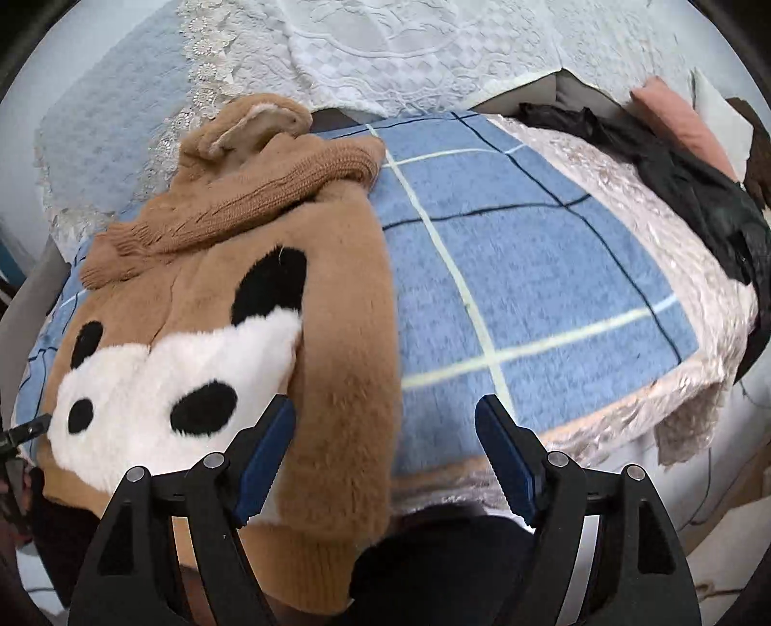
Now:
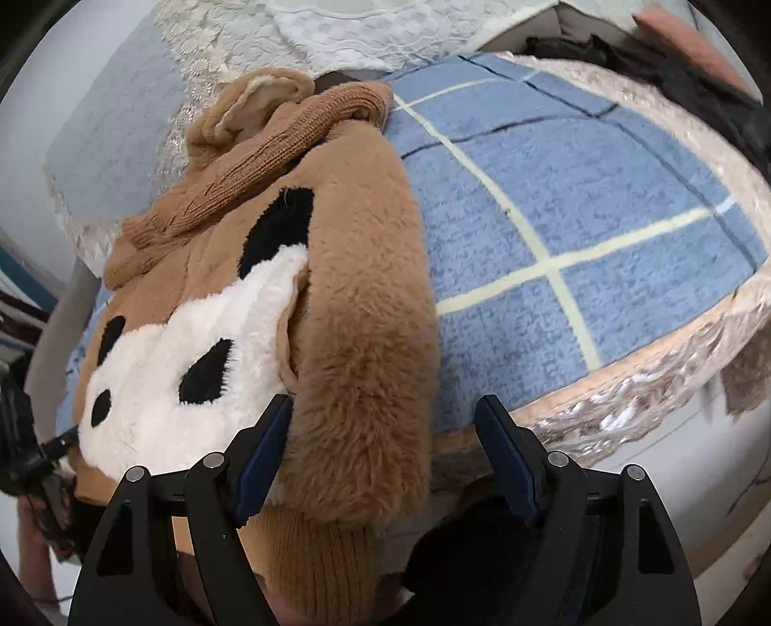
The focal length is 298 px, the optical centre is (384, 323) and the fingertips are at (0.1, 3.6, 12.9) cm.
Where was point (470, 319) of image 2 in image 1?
[425, 394]
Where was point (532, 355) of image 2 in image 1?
[469, 426]
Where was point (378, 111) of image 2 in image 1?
[370, 175]
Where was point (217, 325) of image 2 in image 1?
[210, 366]
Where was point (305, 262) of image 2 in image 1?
[300, 332]
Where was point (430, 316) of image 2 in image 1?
[396, 388]
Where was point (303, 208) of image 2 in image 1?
[296, 273]
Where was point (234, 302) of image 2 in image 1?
[228, 349]
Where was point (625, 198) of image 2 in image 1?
[570, 299]
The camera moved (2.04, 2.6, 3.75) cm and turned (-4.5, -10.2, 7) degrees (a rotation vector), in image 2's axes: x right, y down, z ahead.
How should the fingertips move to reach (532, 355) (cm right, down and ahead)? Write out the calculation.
Same point in image 1: (469, 426)
Lens distortion: too large to triangulate
Depth ≈ 11.5 cm
Right of the camera ≈ 6.3 cm
Down from the camera ≈ 1.3 cm
From the fingertips = (right, down, depth) − fingertips = (6.3, 1.3, 11.5) − (0.1, 3.6, 12.9) = (6.2, -2.3, -1.4) cm
Between the fingers? no
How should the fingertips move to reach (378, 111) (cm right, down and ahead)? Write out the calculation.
Same point in image 1: (370, 175)
Lens distortion: too large to triangulate
Depth ≈ 22.8 cm
Right of the camera ≈ -0.5 cm
Down from the camera ≈ -19.9 cm
From the fingertips = (right, down, depth) − fingertips = (-0.5, -19.9, 22.8) − (0.1, 3.6, 12.9) = (-0.6, -23.5, 9.9) cm
Between the fingers? no
